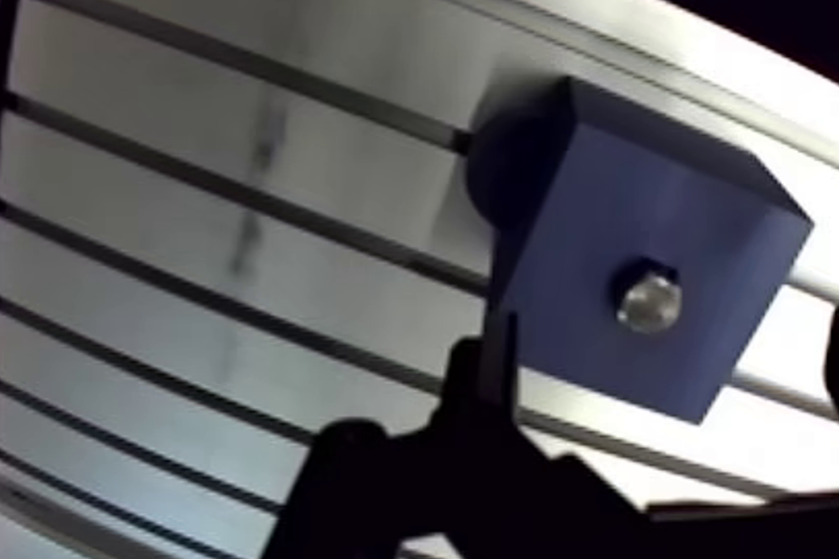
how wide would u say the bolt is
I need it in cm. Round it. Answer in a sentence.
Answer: The real-world width of the bolt is close to 2 cm.
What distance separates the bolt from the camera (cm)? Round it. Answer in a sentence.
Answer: The estimated depth of the bolt from the camera is 22 cm.
